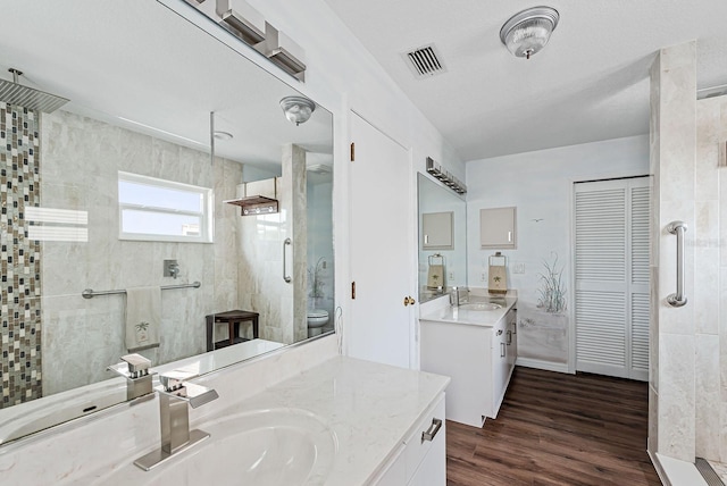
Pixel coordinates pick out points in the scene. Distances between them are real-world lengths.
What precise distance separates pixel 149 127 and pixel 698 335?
280 cm

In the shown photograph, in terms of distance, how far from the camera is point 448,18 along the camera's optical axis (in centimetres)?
161

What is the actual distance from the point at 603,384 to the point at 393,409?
335 cm

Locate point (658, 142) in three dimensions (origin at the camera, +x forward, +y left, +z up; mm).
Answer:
(1925, -1698, 579)

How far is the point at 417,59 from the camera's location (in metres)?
1.94

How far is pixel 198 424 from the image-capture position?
0.93m

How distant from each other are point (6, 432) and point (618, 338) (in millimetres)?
4417

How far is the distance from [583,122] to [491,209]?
132 centimetres

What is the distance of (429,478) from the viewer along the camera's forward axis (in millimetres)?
1134

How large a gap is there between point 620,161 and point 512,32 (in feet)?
8.49

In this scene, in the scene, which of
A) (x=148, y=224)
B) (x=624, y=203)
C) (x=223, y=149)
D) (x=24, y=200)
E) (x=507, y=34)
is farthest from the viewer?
(x=624, y=203)

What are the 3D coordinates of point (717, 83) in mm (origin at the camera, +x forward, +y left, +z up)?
(2221, -2352, 1061)

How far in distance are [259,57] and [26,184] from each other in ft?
2.75

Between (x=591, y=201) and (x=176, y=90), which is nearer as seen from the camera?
(x=176, y=90)

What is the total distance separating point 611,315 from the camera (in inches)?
138

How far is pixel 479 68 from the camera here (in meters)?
2.05

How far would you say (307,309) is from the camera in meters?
1.47

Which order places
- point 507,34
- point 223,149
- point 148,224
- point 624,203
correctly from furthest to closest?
point 624,203 → point 507,34 → point 223,149 → point 148,224

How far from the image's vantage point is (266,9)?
4.04 feet

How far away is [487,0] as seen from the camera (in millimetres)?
1494

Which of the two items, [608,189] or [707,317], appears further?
[608,189]

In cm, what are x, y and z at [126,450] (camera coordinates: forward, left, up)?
(79, 56, -49)

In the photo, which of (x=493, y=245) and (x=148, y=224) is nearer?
(x=148, y=224)
